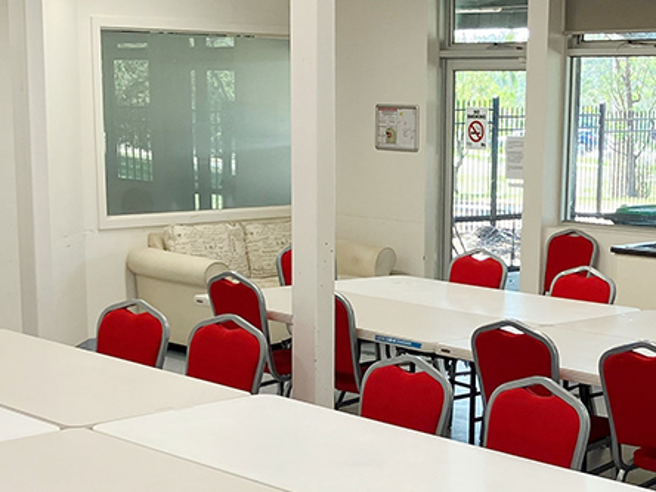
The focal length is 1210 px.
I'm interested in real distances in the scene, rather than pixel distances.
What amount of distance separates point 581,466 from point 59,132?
562 centimetres

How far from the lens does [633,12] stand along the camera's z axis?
8273mm

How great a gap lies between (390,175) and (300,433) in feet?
19.9

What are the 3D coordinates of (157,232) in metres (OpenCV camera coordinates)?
(-1.27, -0.10, 9.13)

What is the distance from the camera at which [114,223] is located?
8925 mm

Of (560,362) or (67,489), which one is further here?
(560,362)

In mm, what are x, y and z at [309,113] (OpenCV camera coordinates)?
(-74, -543, 4968)

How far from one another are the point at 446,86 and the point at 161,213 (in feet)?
7.98

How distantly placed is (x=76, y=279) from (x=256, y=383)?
160 inches

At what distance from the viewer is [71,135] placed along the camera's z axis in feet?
28.1

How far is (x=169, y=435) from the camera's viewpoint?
12.5 ft

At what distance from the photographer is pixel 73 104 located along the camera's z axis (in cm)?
862

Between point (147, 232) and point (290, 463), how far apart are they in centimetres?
582

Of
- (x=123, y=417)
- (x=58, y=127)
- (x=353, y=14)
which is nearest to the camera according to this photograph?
(x=123, y=417)

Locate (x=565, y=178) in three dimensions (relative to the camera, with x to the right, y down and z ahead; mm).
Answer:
(1771, -508, 8956)

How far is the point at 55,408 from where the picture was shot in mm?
4175

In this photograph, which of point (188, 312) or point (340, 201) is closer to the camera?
point (188, 312)

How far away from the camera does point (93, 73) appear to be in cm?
879

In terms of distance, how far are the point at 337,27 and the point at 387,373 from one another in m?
6.47

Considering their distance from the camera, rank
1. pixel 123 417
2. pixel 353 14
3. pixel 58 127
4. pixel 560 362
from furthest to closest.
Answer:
pixel 353 14
pixel 58 127
pixel 560 362
pixel 123 417

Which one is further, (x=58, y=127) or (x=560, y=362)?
(x=58, y=127)

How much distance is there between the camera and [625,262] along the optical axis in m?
7.69

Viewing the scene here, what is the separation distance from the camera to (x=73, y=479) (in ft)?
11.0
